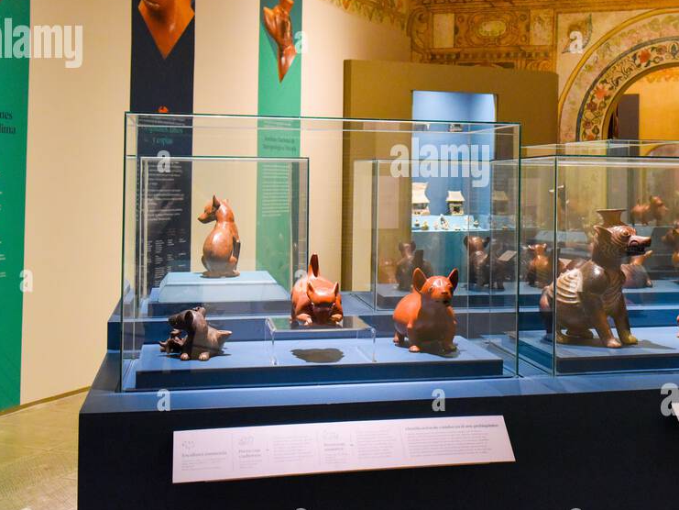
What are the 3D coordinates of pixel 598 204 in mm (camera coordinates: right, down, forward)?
(972, -189, 3502)

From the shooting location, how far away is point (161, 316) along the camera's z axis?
3.34 m

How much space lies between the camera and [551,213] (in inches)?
129

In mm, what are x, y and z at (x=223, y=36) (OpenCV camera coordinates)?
(-1026, -1938, 8518)

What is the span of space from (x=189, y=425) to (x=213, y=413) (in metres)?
0.08

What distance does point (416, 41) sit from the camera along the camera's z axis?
1270cm

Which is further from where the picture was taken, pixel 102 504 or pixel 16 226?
pixel 16 226

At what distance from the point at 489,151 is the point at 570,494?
4.02 feet

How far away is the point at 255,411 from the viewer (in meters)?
2.91

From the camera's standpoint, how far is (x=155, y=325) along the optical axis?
3316mm

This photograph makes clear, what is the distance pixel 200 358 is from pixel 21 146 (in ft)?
12.3

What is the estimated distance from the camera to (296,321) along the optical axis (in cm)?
356

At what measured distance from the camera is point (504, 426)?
2989mm

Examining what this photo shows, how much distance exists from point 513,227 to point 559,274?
0.27 m

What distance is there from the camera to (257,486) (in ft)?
9.58

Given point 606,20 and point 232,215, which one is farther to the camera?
point 606,20

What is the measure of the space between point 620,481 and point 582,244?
84 cm

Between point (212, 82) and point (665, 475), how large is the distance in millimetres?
6162

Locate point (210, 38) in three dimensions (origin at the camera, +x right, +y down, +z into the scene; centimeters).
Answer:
(-111, -188, 833)

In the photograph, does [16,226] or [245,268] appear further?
[16,226]

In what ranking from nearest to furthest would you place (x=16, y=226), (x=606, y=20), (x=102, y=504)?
(x=102, y=504) → (x=16, y=226) → (x=606, y=20)

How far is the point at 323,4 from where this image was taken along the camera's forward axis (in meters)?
10.3

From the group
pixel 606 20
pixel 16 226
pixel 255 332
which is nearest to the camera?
pixel 255 332
